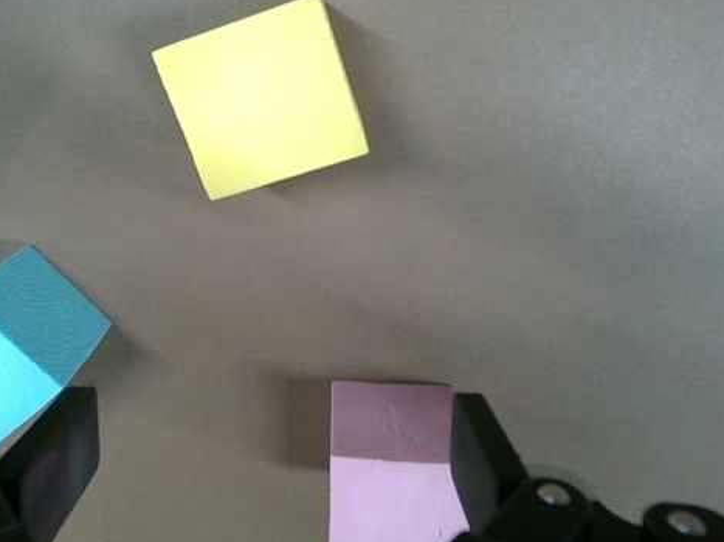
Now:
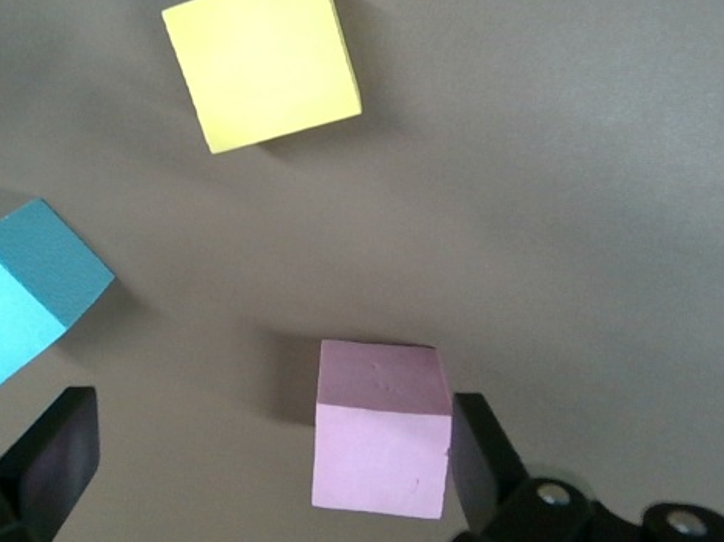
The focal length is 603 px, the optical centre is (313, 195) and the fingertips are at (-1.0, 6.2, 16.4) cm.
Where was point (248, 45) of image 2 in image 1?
[246, 86]
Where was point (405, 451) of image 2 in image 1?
[426, 501]
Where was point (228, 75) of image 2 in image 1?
[225, 118]
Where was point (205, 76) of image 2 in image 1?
[201, 119]
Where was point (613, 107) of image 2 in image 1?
[629, 130]
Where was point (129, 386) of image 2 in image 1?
[130, 437]
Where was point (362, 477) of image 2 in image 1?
[381, 530]
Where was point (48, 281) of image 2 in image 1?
[41, 336]
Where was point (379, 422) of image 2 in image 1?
[398, 472]
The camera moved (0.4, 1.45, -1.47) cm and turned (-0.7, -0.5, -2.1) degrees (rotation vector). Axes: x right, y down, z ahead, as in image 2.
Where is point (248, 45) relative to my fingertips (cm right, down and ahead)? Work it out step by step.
Match in image 1: (246, 86)
Lens distortion: small
Corrected for the turn = (246, 86) rotated by (0.7, 0.5, 2.1) degrees = (255, 76)
Disparity in y = 76 − 45 = 31 px
Pixels from centre = 76 − 195 = -119 px
Depth = (focal length × move down − pixels from centre × move ahead) / disparity = (603 × 1.45 − (-119) × (-1.47)) / 31 = (874.35 − 174.93) / 31 = 699.42 / 31 = 22.6 cm
Right of the camera = (x − centre x) × depth / focal length = (248 − 313) × 22.6 / 603 = -2.4 cm
Down from the camera = (y − centre y) × depth / focal length = (45 − 195) × 22.6 / 603 = -5.6 cm
Offset = (right, down, depth) − fingertips = (-2.4, -5.6, 22.6) − (-1.0, 6.2, 16.4) = (-1.4, -11.8, 6.2) cm
Between the fingers? no
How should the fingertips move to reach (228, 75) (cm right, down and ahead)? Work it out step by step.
Match in image 1: (225, 118)
Lens distortion: small
Corrected for the turn = (225, 118) rotated by (0.7, 0.5, 2.1) degrees = (233, 108)
Disparity in y = 108 − 75 = 33 px
Pixels from centre = 108 − 195 = -87 px
Depth = (focal length × move down − pixels from centre × move ahead) / disparity = (603 × 1.45 − (-87) × (-1.47)) / 33 = (874.35 − 127.89) / 33 = 746.46 / 33 = 22.6 cm
Right of the camera = (x − centre x) × depth / focal length = (228 − 313) × 22.6 / 603 = -3.2 cm
Down from the camera = (y − centre y) × depth / focal length = (75 − 195) × 22.6 / 603 = -4.5 cm
Offset = (right, down, depth) − fingertips = (-3.2, -4.5, 22.6) − (-1.0, 6.2, 16.4) = (-2.2, -10.7, 6.2) cm
Between the fingers? no
